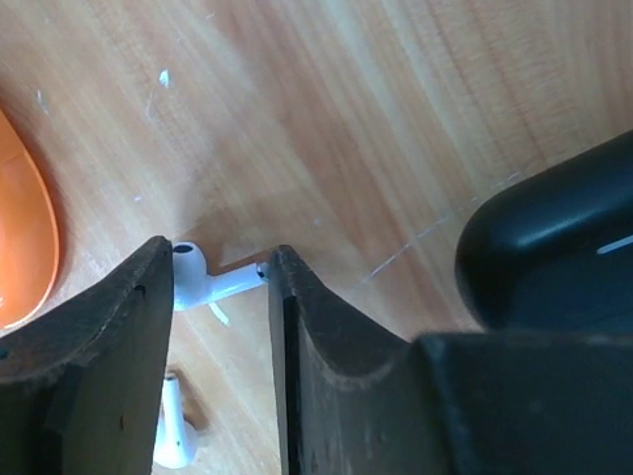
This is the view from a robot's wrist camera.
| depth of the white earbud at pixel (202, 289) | 0.161 m |
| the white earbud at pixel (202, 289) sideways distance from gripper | left: 0.005 m |
